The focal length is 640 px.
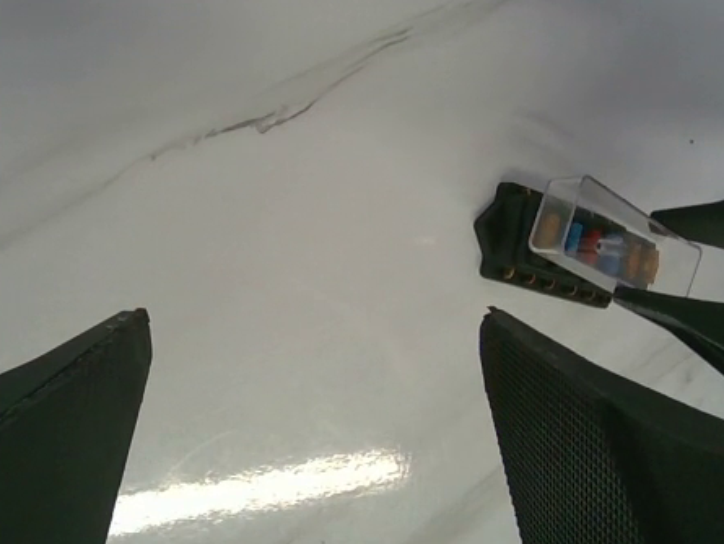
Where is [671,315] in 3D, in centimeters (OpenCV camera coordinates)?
(13.6, 1.9, 29.1)

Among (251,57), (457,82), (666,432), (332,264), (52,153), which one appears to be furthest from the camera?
(457,82)

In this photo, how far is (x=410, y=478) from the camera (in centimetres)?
33.6

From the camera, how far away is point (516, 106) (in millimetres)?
350

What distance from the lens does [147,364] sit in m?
0.15

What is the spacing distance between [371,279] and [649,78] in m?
0.23

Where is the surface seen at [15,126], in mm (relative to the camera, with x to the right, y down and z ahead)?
(-131, -55, 229)

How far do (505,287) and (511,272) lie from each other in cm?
2.0

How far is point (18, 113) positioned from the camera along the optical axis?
0.23 m

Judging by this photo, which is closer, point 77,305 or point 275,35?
point 77,305

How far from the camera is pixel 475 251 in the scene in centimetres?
34.4

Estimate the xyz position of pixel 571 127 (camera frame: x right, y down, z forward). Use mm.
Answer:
(120, -83, 372)

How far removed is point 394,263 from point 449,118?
81 mm

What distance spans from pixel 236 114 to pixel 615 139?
23.9 cm

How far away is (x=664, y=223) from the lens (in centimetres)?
32.1

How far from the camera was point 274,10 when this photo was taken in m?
0.28

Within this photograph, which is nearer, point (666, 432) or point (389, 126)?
point (666, 432)

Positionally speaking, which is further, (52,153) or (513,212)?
(513,212)

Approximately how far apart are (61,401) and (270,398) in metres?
0.20

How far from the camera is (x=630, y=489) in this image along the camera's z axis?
84mm

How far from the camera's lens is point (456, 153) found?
1.090ft

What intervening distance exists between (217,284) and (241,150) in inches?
2.33

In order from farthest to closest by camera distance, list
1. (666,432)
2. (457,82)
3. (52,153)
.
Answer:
(457,82)
(52,153)
(666,432)
